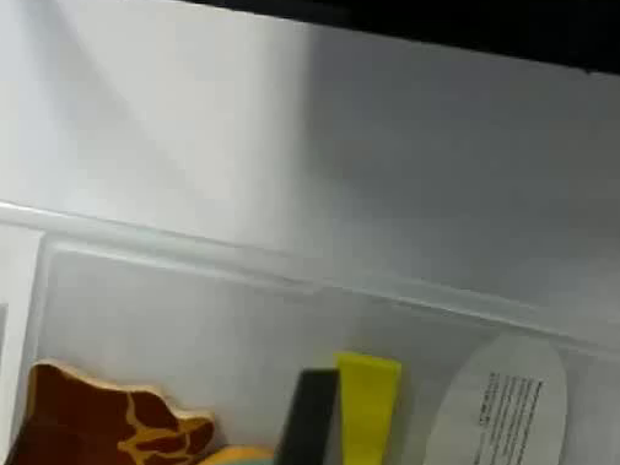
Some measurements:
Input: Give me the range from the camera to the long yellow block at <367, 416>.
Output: 0.399 meters.
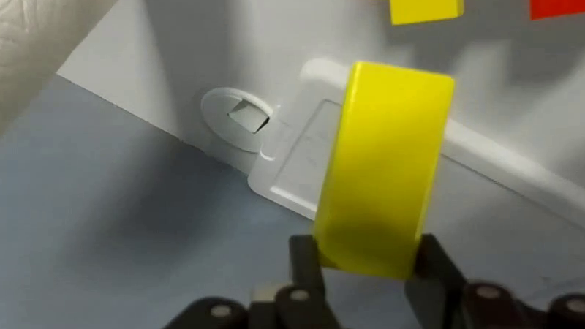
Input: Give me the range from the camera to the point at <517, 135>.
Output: 0.387 meters.
